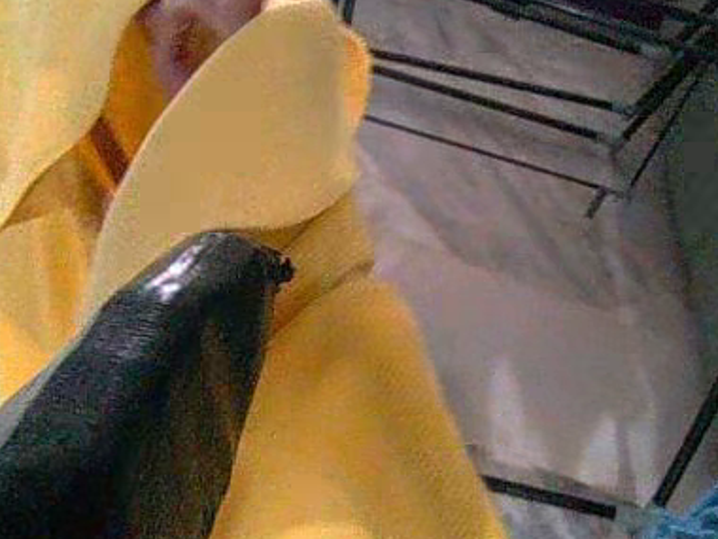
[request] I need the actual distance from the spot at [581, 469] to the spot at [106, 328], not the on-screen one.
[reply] 937 millimeters.
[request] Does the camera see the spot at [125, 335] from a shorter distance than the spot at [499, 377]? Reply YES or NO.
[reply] YES.
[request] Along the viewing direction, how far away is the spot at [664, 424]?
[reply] 990 millimeters.
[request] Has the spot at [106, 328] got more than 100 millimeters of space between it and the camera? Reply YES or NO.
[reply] NO.
